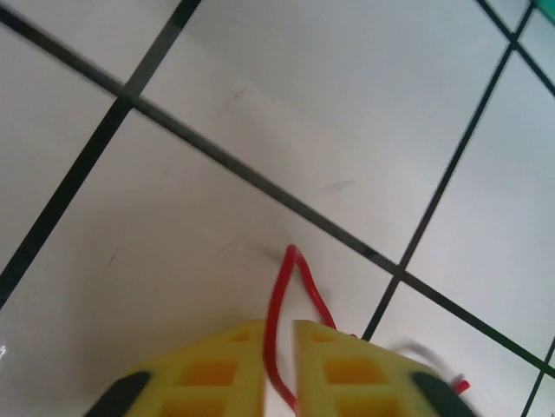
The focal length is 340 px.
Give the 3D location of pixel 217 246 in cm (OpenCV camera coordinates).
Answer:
(-1.6, 1.0, 9.5)

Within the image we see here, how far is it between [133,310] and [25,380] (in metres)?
0.03

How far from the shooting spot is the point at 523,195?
0.458 feet

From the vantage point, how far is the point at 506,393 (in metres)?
0.15

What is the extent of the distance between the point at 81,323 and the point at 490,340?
0.15m

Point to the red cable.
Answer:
(276, 304)

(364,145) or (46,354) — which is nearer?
(46,354)

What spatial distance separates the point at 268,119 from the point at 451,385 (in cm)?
12.3

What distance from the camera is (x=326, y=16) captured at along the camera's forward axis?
0.10 m

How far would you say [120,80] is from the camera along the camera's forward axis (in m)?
0.08

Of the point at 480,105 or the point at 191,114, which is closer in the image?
the point at 191,114

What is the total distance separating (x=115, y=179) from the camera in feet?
0.28

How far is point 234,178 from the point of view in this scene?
9.5 centimetres

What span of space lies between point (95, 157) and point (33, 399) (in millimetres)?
60

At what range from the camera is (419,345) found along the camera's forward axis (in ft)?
0.41

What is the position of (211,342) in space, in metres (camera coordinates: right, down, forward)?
(-0.015, 0.030, 0.077)

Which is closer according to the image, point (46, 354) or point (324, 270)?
point (46, 354)

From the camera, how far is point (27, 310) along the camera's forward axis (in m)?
0.08
